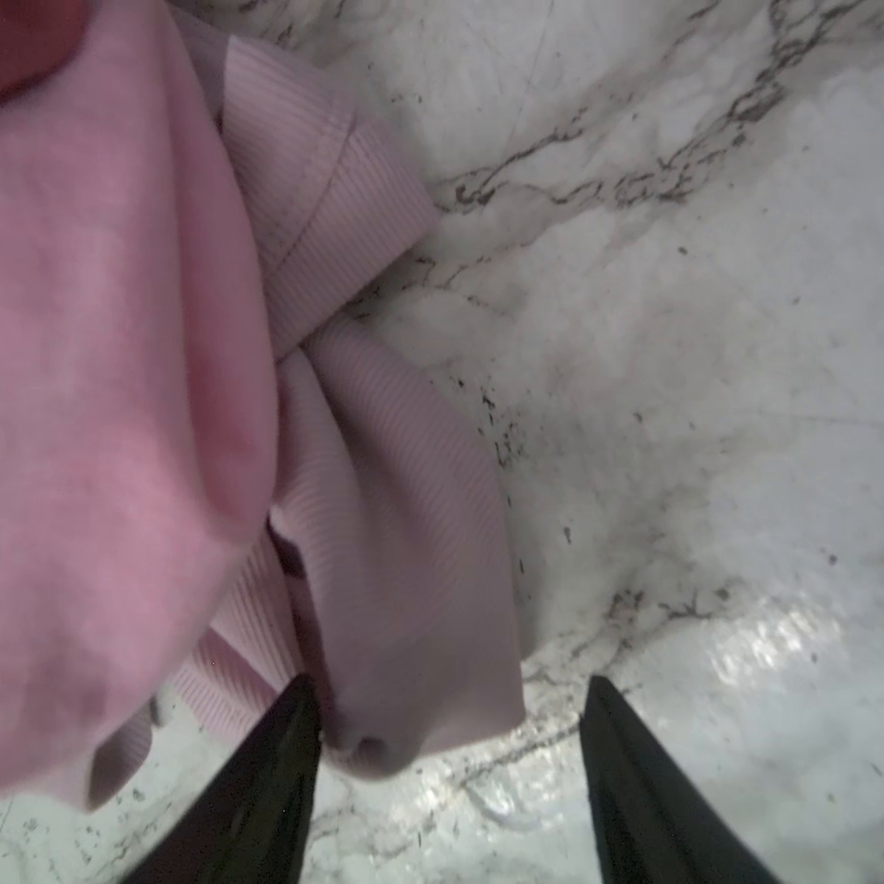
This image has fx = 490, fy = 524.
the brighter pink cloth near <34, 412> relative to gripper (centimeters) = left 5.9, then up 5.7, then forward 0.3
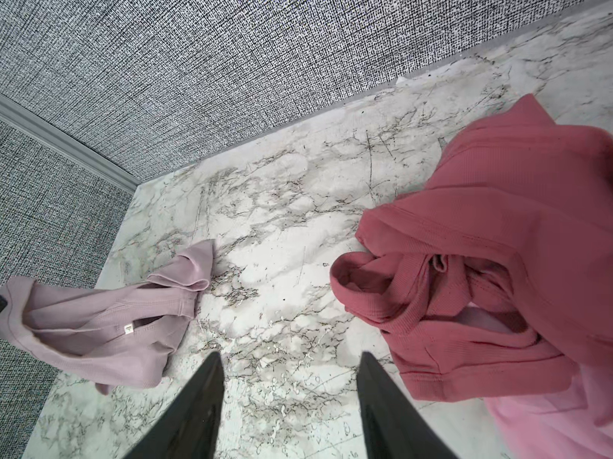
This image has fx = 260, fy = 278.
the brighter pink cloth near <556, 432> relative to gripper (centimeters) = right 16.8, then down 9.7, then forward 2.5
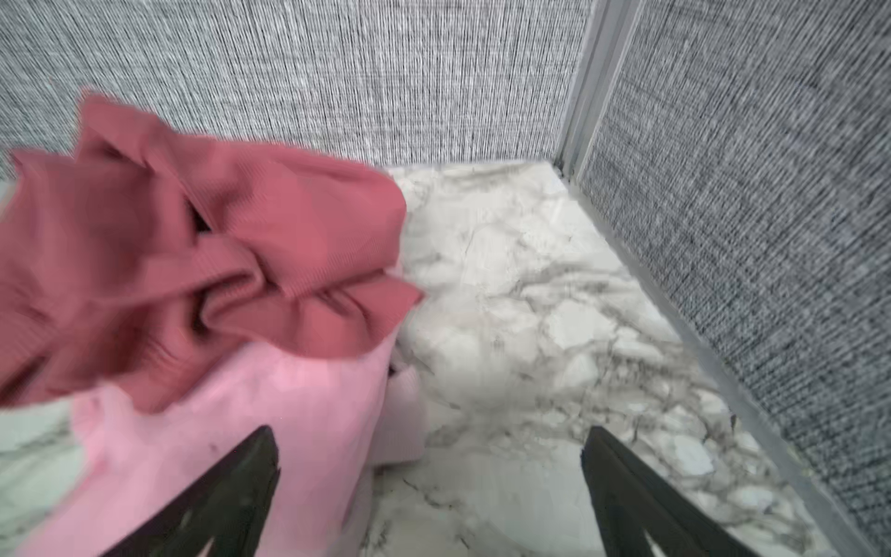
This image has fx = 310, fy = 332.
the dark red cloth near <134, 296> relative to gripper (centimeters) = left 9.8, then up 3.3, then forward 2.8
